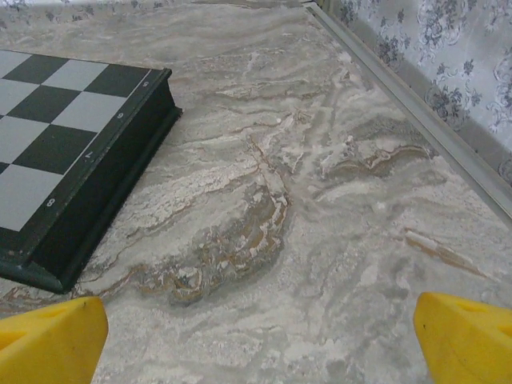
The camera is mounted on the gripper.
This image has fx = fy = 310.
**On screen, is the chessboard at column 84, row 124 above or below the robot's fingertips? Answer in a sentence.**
In the 2D image, the chessboard at column 84, row 124 is above the robot's fingertips.

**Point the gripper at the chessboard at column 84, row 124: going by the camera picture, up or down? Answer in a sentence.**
The gripper, to aim squarely at the chessboard, must move in the image up.

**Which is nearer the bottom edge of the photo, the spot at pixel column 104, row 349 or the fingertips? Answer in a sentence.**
The spot at pixel column 104, row 349 is nearer the bottom of the photo than the fingertips.

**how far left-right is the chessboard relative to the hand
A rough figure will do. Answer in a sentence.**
Laterally, the chessboard lies away from the gripper tips by 0.12 m left.

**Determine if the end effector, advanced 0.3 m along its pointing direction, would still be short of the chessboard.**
no

